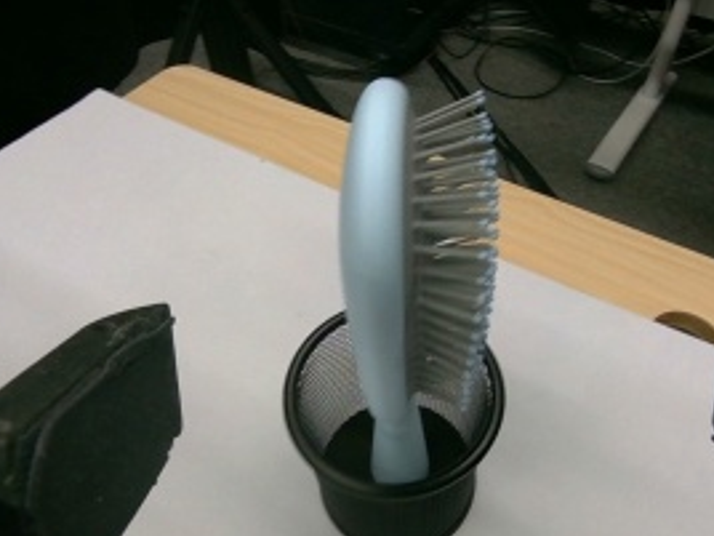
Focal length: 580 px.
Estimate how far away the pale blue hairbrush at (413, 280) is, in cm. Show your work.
Real span ≈ 3.8 cm
Edge pixels: (345, 280), (491, 280)
Span in the image = 491 - 345 = 146 px
Depth = focal length × real span / span in the image = 580 × 3.8 / 146 = 15.1 cm
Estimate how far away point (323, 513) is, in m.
0.302
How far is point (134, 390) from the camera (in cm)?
7.6
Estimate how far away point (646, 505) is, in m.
0.301
